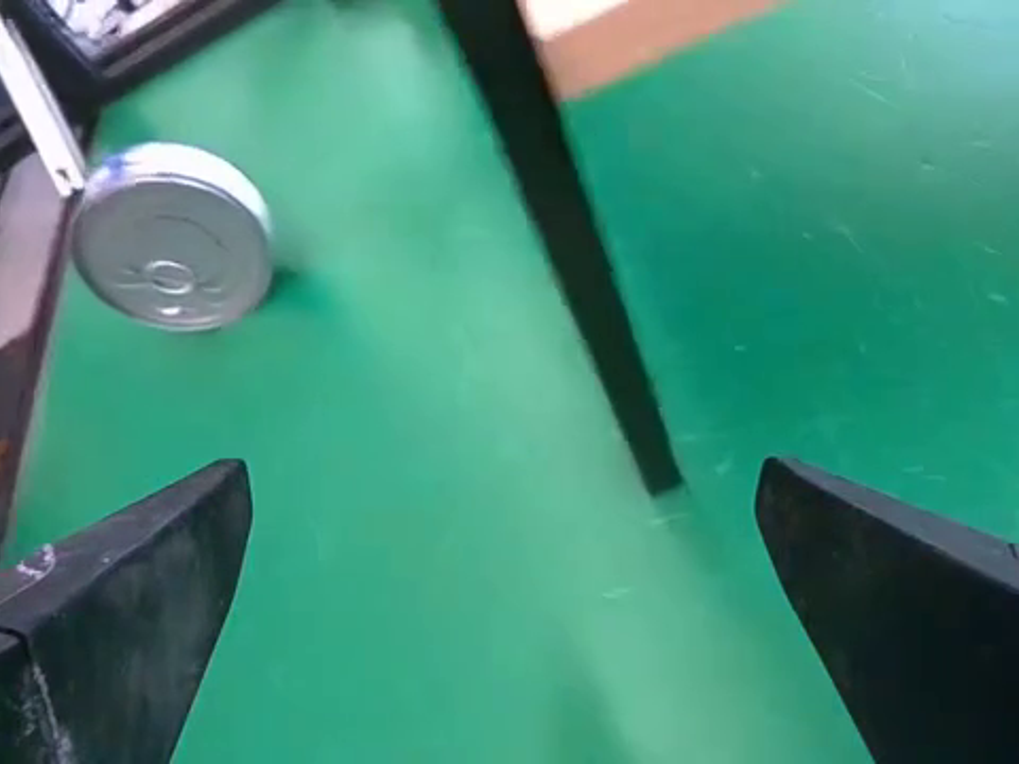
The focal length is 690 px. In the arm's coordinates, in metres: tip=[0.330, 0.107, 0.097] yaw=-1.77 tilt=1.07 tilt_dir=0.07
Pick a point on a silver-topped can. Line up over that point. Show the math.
Silver-topped can: pixel (173, 257)
Where the gripper would land: (664, 666)
Error right in the image: about -0.176 m
Error up in the image: about 0.183 m
Image right, in the arm's axes = (cos(yaw), sin(yaw)) = (cos(-1.77), sin(-1.77)) = (-0.198, -0.980)
Image up, in the arm's axes = (-sin(yaw), cos(yaw)) = (0.980, -0.198)
Move = error right * image right + error up * image up = -0.176 * (-0.198, -0.980) + 0.183 * (0.980, -0.198) = (0.214, 0.136) m
Target = tip + move = (0.330, 0.107) + (0.214, 0.136) = (0.544, 0.243) m
Distance to move = sqrt(0.214^2 + 0.136^2) = 0.254 m
Already lined up (within 0.02 m)? 0.254 >= 0.02, so no
